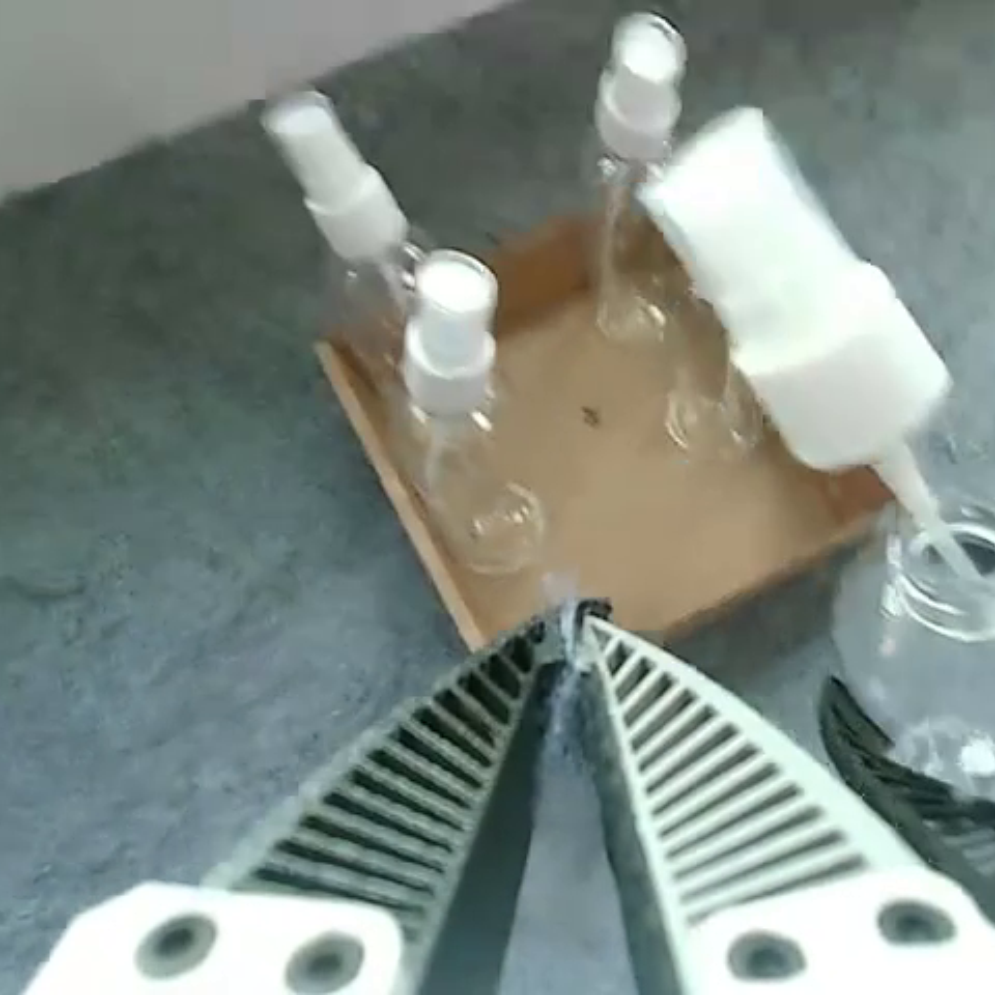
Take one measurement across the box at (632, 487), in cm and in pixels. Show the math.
Actual size ~ 15.9 cm
Edge pixels: (508, 245), (702, 621)
Size in the image = sqrt((702 - 508)**2 + (621 - 245)**2) = 423 px
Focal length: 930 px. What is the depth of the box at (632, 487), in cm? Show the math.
Depth = focal length * actual size / size in the image = 930 * 15.9 / 423 = 35.0 cm
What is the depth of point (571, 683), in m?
0.124
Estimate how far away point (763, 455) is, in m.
0.362
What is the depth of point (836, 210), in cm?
40.5
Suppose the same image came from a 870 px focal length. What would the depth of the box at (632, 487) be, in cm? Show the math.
Depth = focal length * actual size / size in the image = 870 * 15.9 / 423 = 32.7 cm
